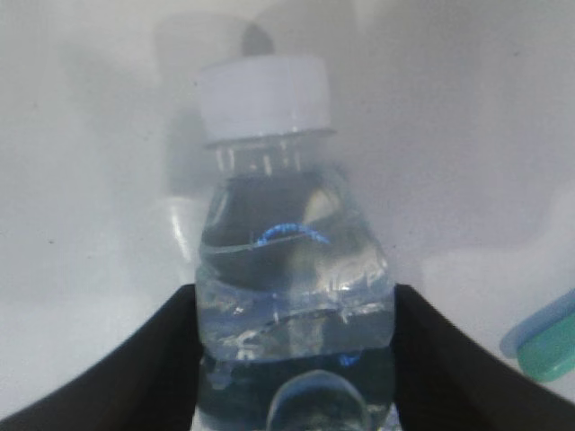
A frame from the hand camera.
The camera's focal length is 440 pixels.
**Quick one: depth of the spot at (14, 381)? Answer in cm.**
15.7 cm, roughly.

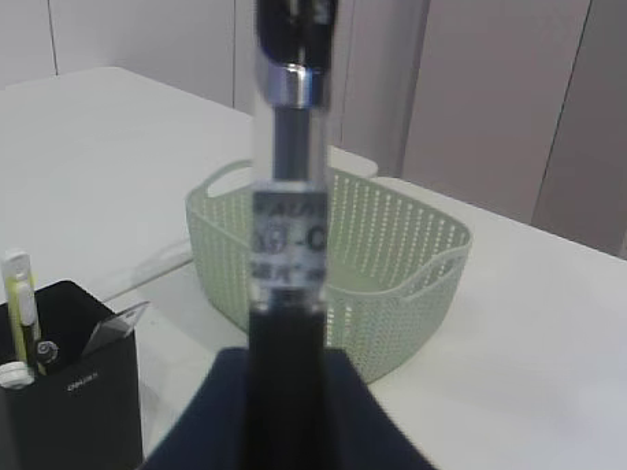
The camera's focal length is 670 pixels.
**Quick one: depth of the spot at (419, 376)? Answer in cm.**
50.3 cm, roughly.

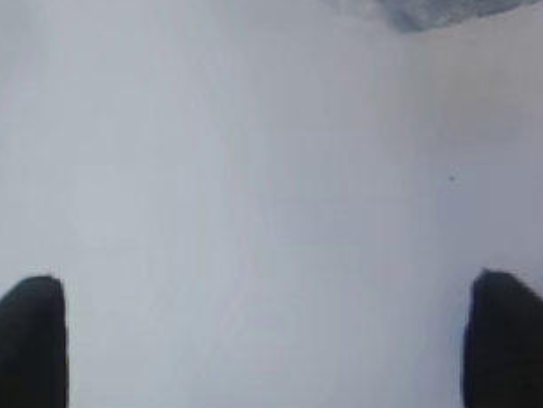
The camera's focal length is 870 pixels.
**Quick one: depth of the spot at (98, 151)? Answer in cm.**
30.1 cm, roughly.

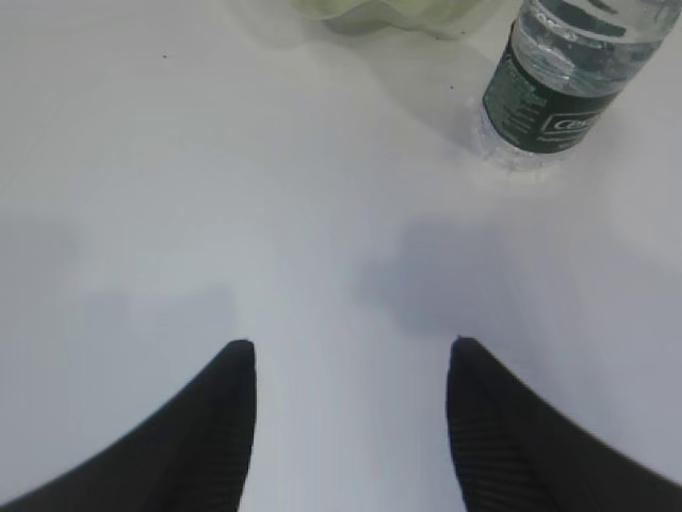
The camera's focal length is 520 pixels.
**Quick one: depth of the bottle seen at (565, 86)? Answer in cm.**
23.5 cm, roughly.

